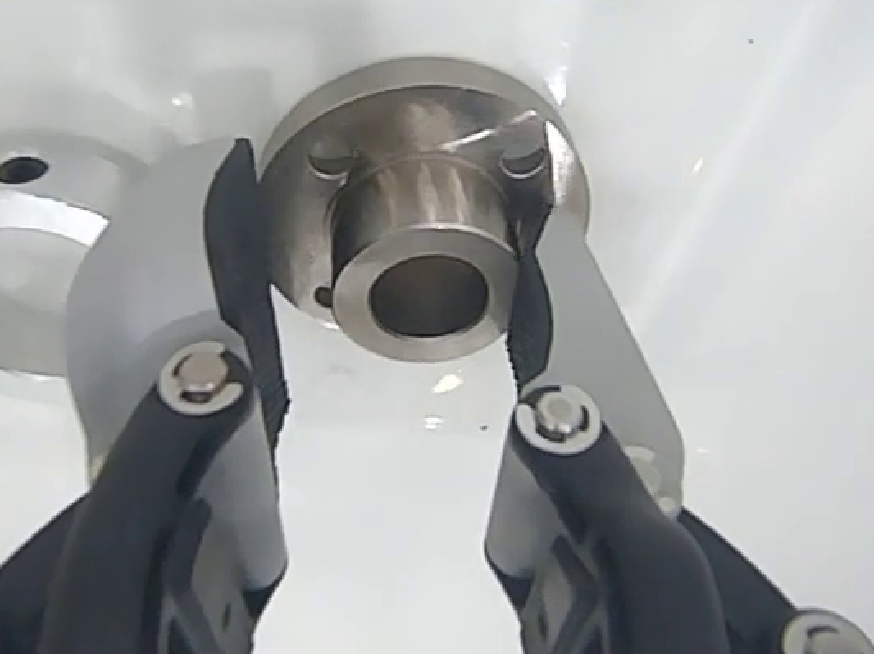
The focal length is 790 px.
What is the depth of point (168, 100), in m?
0.121
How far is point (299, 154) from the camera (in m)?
0.121
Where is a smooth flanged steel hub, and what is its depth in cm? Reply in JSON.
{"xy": [397, 181], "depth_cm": 11.9}
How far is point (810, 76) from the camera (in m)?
0.125
